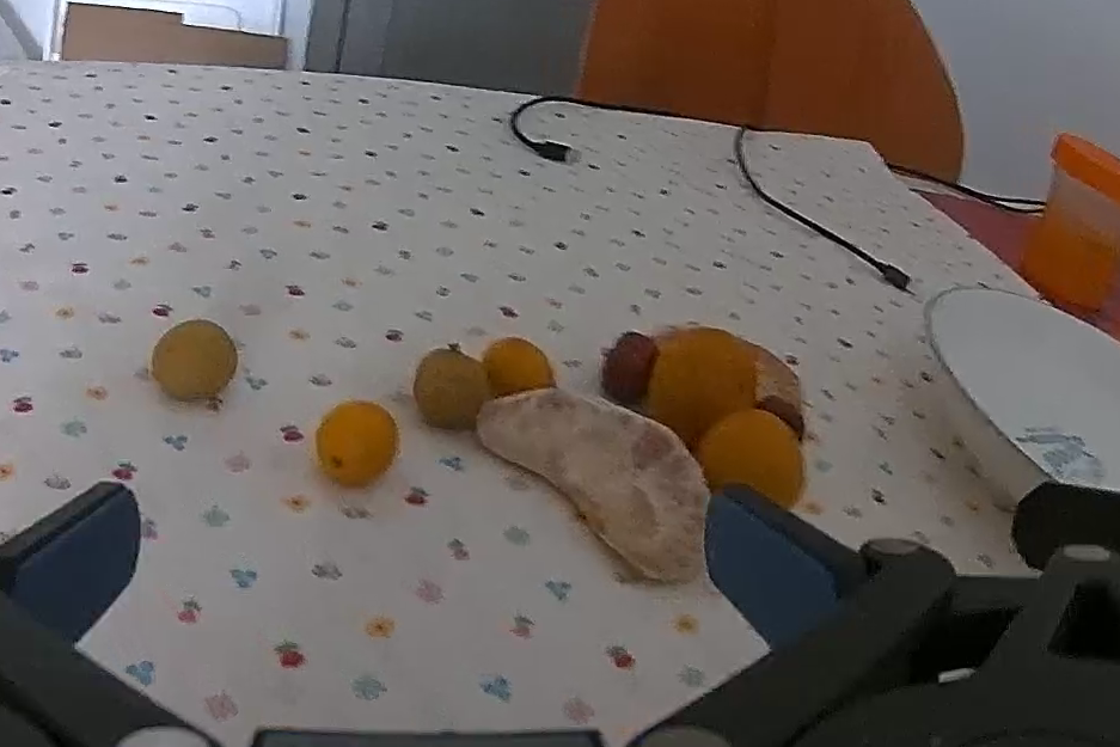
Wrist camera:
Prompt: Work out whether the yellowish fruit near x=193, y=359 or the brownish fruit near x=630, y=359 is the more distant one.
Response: The brownish fruit

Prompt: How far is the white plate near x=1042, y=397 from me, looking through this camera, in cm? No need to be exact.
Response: Roughly 39 centimetres

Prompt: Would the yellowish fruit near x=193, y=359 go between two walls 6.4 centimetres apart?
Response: Yes

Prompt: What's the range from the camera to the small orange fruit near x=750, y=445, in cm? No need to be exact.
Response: Roughly 28 centimetres

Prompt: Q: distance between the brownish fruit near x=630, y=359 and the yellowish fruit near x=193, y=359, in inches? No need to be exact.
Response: Roughly 6 inches

